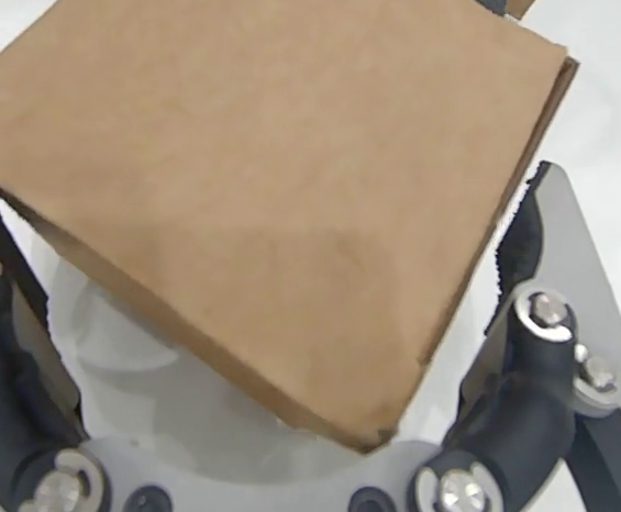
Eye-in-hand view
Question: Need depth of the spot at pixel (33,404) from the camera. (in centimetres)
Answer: Around 7.5 cm

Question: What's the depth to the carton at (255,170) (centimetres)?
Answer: Around 9.3 cm

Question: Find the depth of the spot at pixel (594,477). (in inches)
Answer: Around 3.4 in

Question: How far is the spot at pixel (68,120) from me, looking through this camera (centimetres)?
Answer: Around 8.7 cm

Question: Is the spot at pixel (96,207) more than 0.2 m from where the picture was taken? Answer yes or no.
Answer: No

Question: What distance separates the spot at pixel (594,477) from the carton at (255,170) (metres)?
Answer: Around 0.070 m

